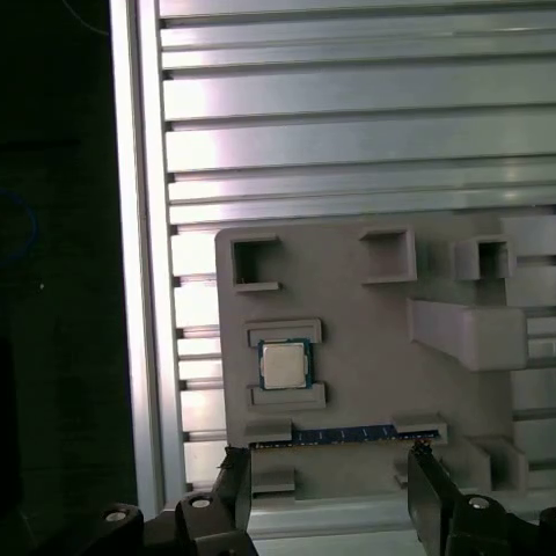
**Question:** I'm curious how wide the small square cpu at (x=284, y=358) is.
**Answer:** About 3.6 cm.

